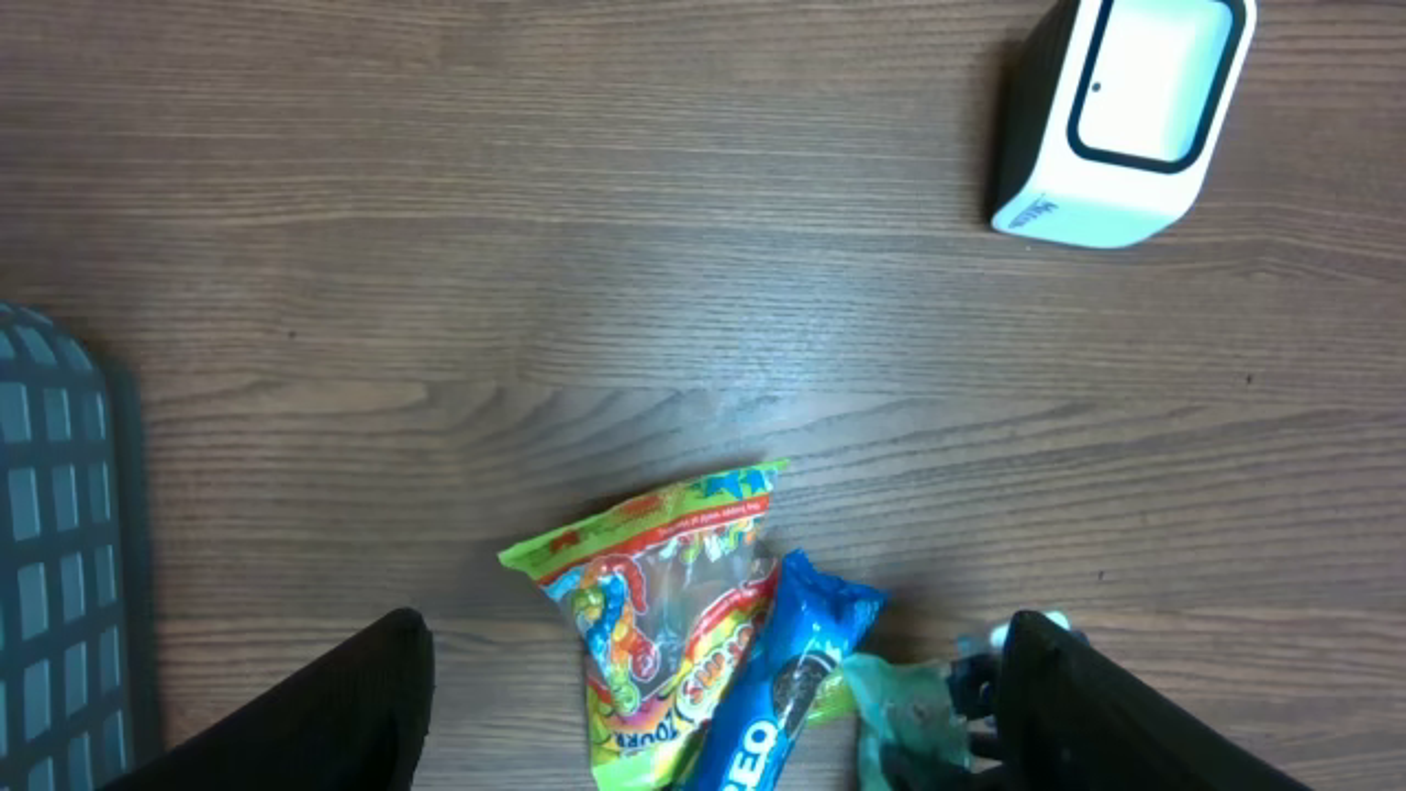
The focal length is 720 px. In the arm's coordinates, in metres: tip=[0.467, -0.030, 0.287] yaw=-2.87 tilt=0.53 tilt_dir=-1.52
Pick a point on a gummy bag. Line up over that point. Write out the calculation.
Gummy bag: at (655, 572)
Where the gripper would land: (637, 494)
Offset right in the image: about 0.008 m
Offset up in the image: about -0.033 m
Image right, in the arm's axes = (cos(yaw), sin(yaw)) = (cos(-2.87), sin(-2.87)) = (-0.963, -0.268)
Image up, in the arm's axes = (-sin(yaw), cos(yaw)) = (0.268, -0.963)
Move = offset right * image right + offset up * image up = 0.008 * (-0.963, -0.268) + (-0.033) * (0.268, -0.963) = (-0.017, 0.030) m
New position = tip + move = (0.467, -0.030) + (-0.017, 0.030) = (0.450, 0.000) m
Length of the move = sqrt((-0.017)^2 + 0.030^2) = 0.034 m
Already lined up (within 0.02 m)? 0.034 >= 0.02, so no
